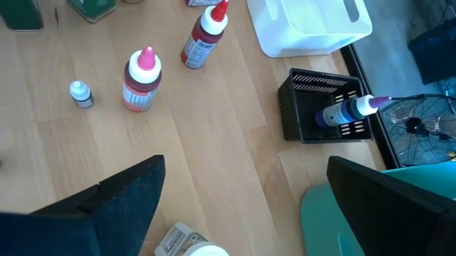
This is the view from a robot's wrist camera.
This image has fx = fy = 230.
To drag the black bin located at [308, 112] across to the white bin located at [313, 25], does it go up or down in the image?
Options: up | down

up

is the robot hand on the right or left of the white bin located at [313, 25] in this shot?
Options: right | left

left

Will the fingertips stop short of the white bin located at [313, 25] if the gripper is pushed forward 1 m?
Options: Yes | No

No

Hey, if I nudge the gripper 0.7 m forward, are the fingertips going to end up past the black bin located at [308, 112]?
Options: Yes | No

Yes

To line up with the black bin located at [308, 112], should the gripper slide right or left?
Options: right | left

right

